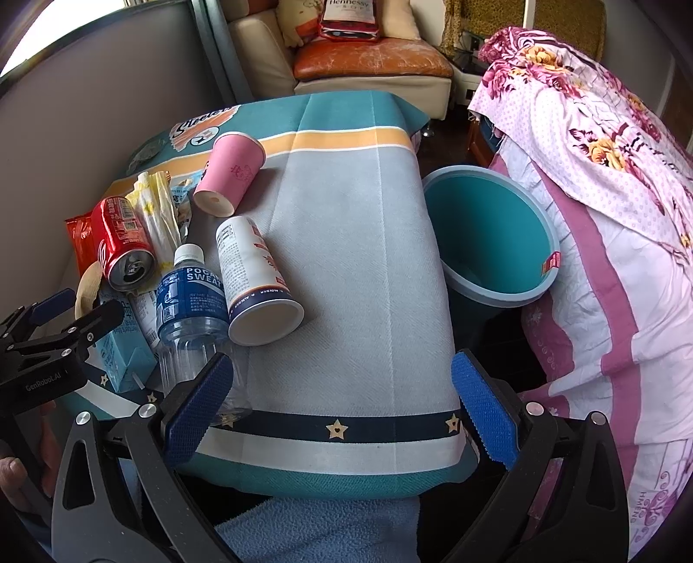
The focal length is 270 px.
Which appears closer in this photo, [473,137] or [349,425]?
[349,425]

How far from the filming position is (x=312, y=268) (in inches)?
9.50

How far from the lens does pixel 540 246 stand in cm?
33.4

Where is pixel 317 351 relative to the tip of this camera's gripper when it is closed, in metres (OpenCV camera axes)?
(-0.021, 0.021, 0.077)

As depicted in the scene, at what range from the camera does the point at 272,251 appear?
0.254 m

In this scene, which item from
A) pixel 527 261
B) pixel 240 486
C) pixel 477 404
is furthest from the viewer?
pixel 527 261

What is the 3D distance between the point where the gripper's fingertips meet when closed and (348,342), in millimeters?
79

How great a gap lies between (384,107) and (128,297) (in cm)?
45.9

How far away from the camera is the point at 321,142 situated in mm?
335

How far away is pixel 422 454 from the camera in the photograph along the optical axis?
161 mm

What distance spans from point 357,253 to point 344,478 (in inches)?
7.58

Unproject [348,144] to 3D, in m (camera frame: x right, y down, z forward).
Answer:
(0.008, -0.181, 0.327)

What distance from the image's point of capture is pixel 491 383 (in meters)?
0.080

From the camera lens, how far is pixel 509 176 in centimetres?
52.4

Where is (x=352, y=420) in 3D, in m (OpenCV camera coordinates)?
(0.007, 0.105, 0.178)

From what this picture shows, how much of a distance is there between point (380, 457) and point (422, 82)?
3.765 feet

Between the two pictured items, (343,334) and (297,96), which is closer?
(343,334)

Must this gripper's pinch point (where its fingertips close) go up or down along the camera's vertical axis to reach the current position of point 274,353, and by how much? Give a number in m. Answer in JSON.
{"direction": "down", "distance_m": 0.024}

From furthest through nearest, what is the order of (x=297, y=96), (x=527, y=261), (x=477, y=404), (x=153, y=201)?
(x=297, y=96), (x=527, y=261), (x=153, y=201), (x=477, y=404)

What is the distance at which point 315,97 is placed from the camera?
1.364 feet

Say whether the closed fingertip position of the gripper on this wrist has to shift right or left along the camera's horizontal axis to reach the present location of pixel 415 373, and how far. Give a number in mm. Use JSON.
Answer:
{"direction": "right", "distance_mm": 55}

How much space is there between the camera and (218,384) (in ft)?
0.308

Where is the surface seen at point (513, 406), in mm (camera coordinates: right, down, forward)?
(56, 42, 66)

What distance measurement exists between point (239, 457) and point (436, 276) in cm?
23.0

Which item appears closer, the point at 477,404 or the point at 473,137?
the point at 477,404

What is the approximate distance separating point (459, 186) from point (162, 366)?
1.486ft

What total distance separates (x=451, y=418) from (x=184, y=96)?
3.759 feet
